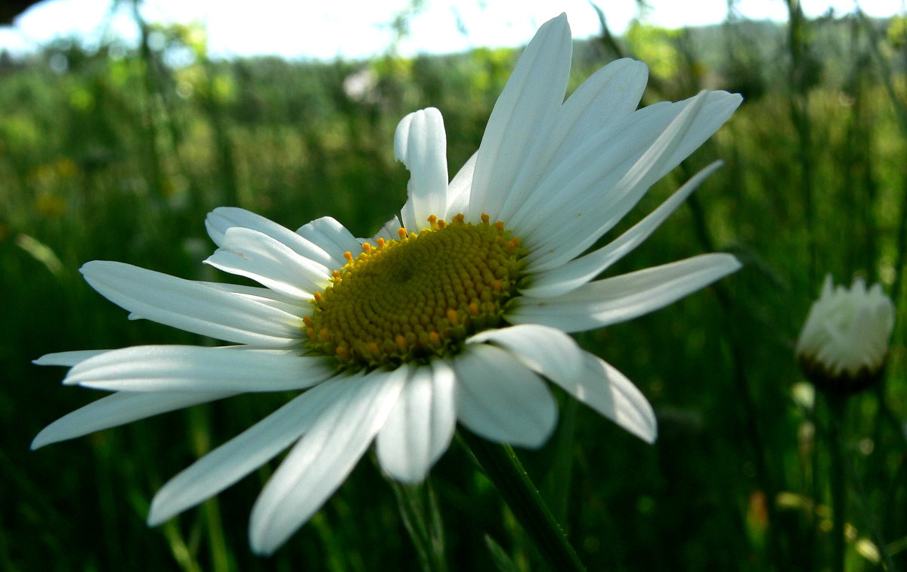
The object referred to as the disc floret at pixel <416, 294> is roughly 1.6cm long.
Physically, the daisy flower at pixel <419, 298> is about 5.1cm in length.
